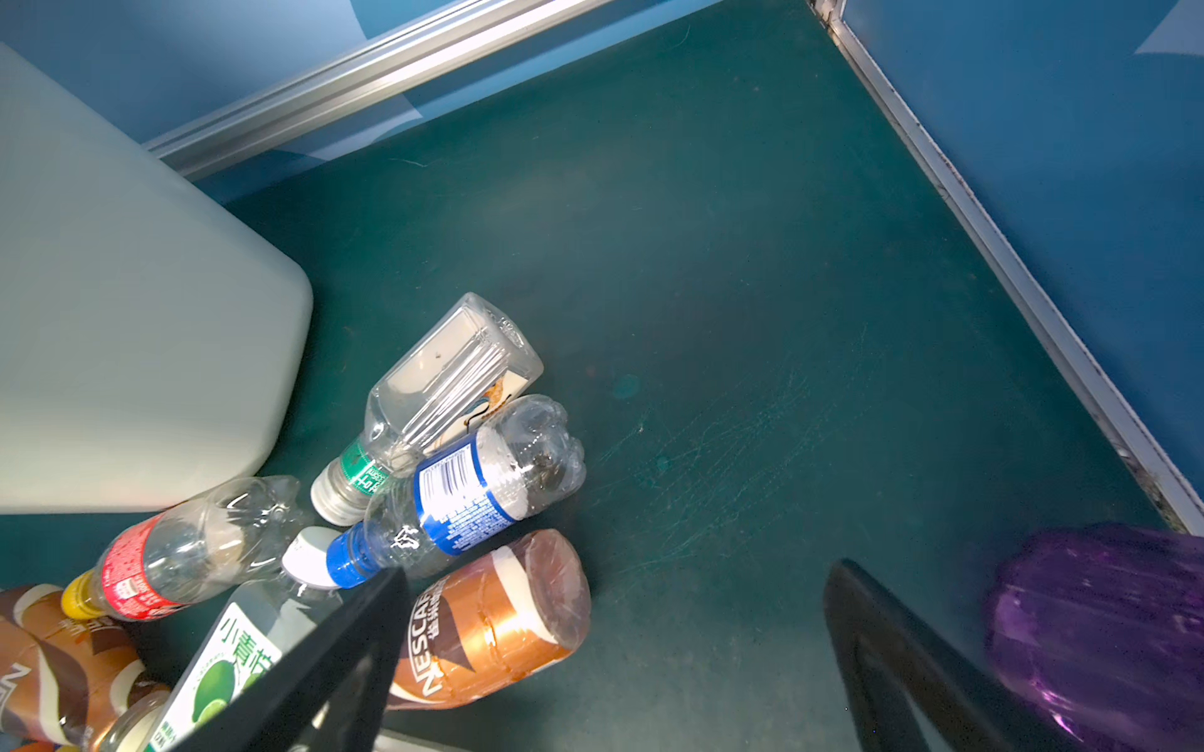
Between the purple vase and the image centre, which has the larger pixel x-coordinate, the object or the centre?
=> The object.
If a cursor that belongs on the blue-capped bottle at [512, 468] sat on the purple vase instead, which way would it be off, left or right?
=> Right.
